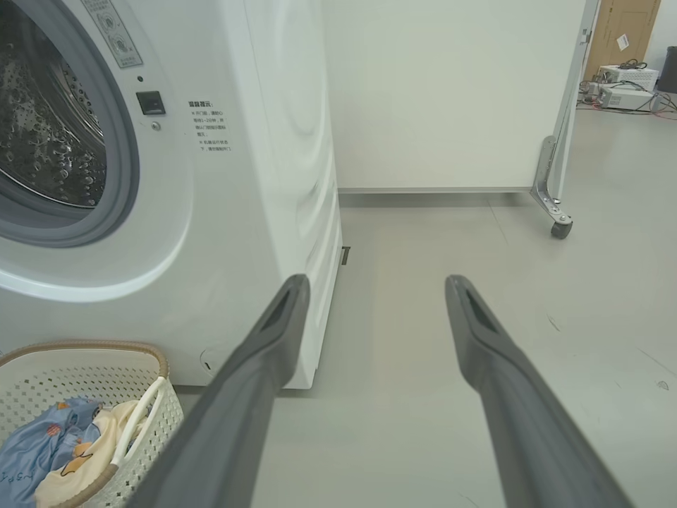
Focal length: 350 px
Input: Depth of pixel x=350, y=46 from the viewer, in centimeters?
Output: Approximately 85.4 centimeters.
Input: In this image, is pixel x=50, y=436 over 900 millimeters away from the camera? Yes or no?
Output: no
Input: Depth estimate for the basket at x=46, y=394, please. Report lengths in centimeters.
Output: The camera is 53.9 centimeters from the basket at x=46, y=394.
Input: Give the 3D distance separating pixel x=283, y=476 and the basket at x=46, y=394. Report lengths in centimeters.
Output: That's roughly 39.5 centimeters.
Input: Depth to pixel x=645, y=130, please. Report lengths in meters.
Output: Pixel x=645, y=130 sits about 1.603 meters away.
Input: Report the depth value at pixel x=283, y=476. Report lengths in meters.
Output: About 0.469 meters.
